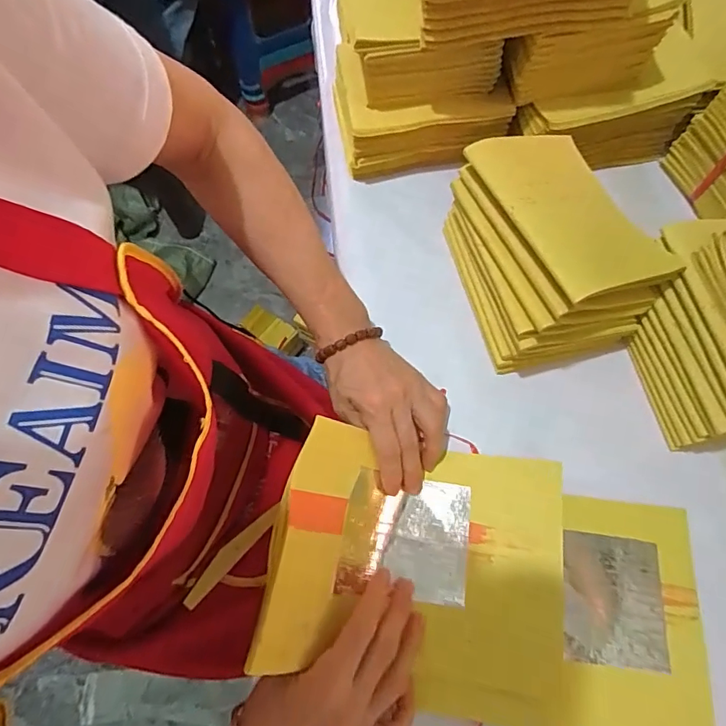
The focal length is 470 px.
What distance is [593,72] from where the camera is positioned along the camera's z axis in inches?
16.00

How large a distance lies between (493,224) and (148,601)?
1.410 feet

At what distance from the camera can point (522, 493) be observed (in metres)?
0.370

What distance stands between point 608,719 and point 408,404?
0.823 feet

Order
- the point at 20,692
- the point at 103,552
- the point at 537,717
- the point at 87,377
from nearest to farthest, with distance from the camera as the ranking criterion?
the point at 87,377 → the point at 103,552 → the point at 537,717 → the point at 20,692

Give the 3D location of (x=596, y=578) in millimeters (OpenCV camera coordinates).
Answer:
(180, 165, 358)

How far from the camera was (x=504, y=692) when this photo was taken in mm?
327

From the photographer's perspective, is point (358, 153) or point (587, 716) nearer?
point (587, 716)

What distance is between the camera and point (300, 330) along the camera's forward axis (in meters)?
1.329

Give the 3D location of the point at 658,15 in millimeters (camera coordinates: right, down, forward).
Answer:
(240, -282, 358)

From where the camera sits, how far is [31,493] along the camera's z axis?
181 mm

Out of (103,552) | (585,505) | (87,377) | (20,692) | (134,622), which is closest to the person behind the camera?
(87,377)

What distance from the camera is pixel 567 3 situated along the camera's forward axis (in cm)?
33.9

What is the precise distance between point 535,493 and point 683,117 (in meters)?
0.419

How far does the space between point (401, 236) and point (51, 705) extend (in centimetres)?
137.6

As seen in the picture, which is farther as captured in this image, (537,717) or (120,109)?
(537,717)

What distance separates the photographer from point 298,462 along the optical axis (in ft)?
1.033

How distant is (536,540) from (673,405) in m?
0.163

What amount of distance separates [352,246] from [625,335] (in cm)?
28.6

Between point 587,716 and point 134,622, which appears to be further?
point 134,622

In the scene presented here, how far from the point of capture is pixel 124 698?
3.841 ft

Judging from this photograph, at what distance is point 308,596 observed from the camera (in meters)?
0.309

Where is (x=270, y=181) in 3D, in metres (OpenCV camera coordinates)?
(-0.067, -0.133, 0.339)
